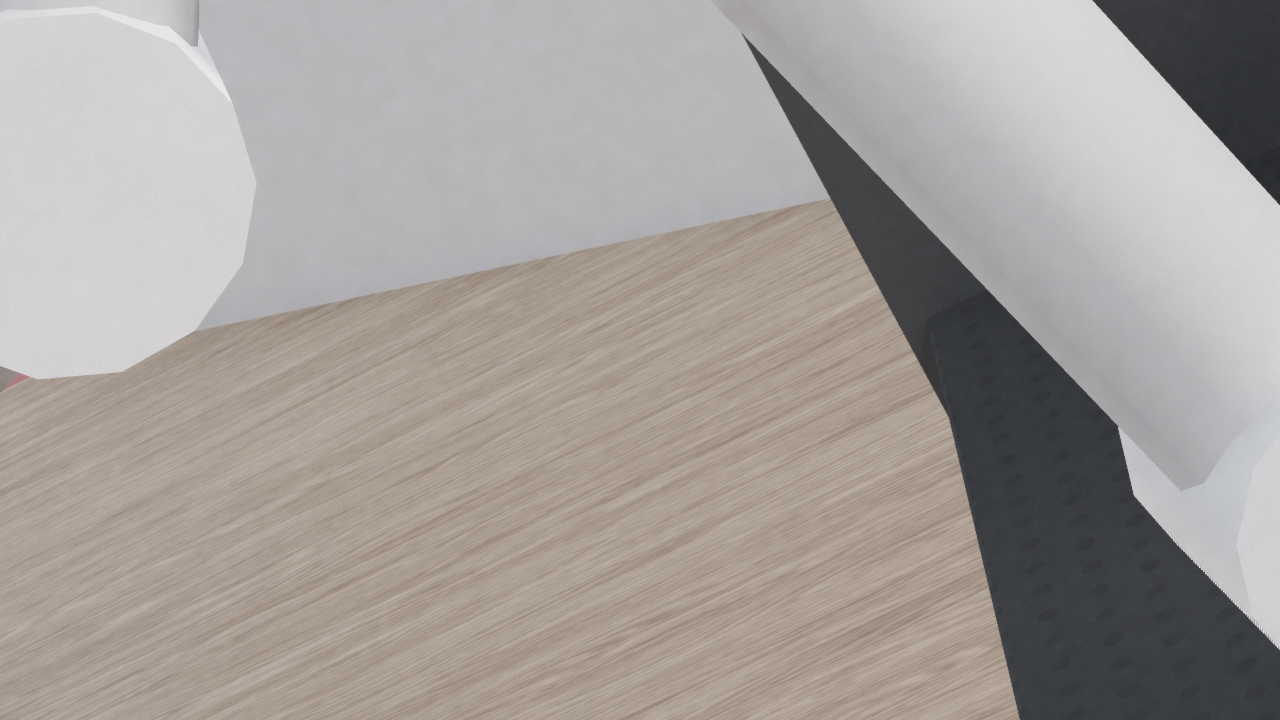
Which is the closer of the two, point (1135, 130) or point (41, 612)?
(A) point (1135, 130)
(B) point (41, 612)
A

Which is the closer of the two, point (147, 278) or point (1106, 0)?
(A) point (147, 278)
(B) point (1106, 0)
A

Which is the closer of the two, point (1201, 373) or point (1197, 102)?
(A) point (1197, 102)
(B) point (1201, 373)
B

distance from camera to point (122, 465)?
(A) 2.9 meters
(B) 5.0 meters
B

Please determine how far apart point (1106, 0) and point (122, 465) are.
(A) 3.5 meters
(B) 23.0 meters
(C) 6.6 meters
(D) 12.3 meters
A

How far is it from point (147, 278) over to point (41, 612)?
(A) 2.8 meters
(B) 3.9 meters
B

